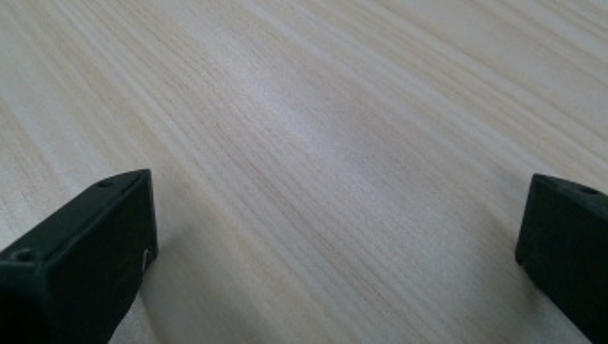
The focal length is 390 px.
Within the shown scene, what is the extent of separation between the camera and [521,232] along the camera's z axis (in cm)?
9.3

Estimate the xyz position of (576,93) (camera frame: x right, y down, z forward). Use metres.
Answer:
(0.086, -0.025, 0.121)

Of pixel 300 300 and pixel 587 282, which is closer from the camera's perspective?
pixel 587 282

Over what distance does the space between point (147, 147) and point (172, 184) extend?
1.5 centimetres

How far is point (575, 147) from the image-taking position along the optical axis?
0.372 feet

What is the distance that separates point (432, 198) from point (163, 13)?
109 mm

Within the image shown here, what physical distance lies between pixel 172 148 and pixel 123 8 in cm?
6.3

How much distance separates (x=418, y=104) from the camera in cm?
11.9

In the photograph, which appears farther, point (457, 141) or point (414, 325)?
point (457, 141)

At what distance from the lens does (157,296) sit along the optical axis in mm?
94

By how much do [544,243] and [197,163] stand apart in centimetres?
8.6

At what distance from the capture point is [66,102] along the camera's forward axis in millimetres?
117

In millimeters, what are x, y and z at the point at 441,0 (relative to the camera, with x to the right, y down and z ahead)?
(50, -62, 138)

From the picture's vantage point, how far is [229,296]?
3.70 inches

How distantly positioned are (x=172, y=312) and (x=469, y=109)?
3.96 inches

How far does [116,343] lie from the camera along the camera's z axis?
0.089 metres

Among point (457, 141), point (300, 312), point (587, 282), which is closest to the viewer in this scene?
point (587, 282)

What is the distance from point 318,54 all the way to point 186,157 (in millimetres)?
54

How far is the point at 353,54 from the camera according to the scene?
0.416 ft

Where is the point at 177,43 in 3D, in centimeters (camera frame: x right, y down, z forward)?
(-4.3, -4.3, 12.8)

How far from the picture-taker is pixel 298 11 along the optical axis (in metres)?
0.135

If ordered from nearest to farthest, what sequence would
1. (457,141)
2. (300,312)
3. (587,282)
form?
(587,282)
(300,312)
(457,141)

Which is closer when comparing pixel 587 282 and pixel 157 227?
pixel 587 282
